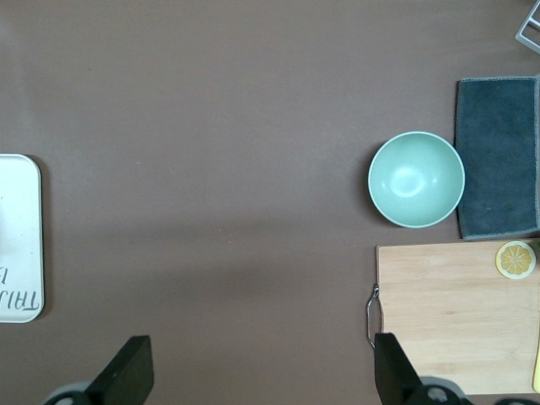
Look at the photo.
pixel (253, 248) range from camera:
58.6 cm
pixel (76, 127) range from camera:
59.6 cm
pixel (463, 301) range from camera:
55.3 cm
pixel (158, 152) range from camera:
58.9 cm
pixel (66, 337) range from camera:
61.7 cm
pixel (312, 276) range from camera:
58.1 cm
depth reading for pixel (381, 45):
55.3 cm
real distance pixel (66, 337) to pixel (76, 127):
33.4 cm
